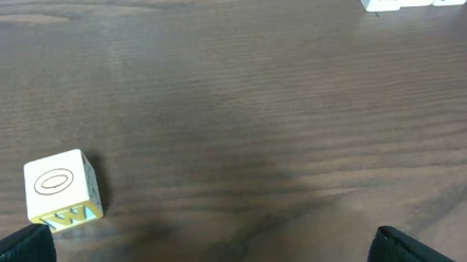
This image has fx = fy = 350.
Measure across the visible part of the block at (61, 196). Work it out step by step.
Physical size: about 3.9 cm
Opposite edges: (50, 157), (70, 227)
Apparent size = sqrt((70 - 50)^2 + (227 - 157)^2) = 73 px
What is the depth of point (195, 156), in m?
0.213
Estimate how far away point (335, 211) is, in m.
0.195
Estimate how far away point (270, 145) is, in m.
0.219
